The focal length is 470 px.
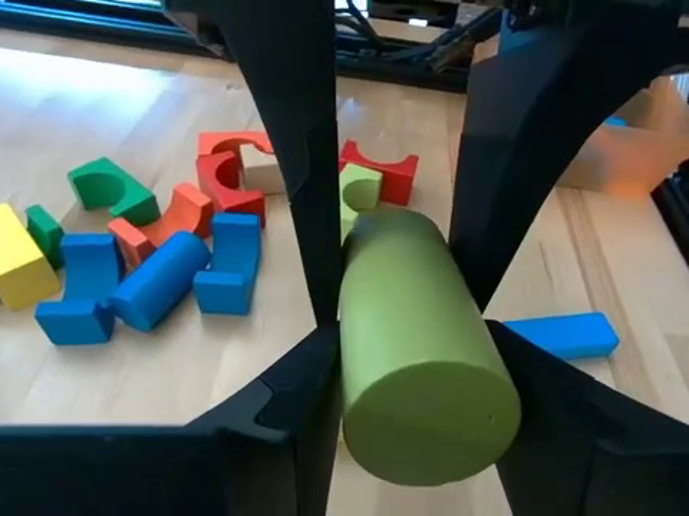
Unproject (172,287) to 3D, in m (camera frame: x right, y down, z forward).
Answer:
(-0.101, 0.017, 0.274)

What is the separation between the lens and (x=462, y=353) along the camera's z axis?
7.1 cm

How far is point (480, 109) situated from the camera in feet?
0.40

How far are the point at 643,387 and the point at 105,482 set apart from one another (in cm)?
32.0

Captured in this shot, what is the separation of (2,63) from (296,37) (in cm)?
53.0

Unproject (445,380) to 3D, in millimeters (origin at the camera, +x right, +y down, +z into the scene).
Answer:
(15, 19, 70)

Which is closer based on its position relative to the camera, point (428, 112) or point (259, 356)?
point (259, 356)

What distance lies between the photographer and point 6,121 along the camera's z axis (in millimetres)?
401

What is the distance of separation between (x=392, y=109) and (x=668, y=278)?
0.942ft

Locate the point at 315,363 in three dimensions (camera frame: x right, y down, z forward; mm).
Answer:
(-5, 18, 80)

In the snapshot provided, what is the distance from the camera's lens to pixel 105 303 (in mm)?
275

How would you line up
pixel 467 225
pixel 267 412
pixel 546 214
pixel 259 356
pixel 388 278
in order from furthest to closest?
pixel 546 214 → pixel 259 356 → pixel 467 225 → pixel 388 278 → pixel 267 412

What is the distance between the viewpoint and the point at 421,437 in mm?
75

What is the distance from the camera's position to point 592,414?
0.202 feet

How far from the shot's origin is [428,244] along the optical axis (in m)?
0.11

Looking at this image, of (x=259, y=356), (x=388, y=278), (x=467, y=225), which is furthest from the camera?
(x=259, y=356)

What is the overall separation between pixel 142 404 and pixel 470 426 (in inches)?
8.54

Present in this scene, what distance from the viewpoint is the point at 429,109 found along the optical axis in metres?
0.48

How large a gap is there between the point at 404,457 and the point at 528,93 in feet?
0.25

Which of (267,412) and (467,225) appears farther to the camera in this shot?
(467,225)

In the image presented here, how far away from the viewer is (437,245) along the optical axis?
0.358 feet

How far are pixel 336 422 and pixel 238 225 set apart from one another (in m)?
0.23

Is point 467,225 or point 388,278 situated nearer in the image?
point 388,278
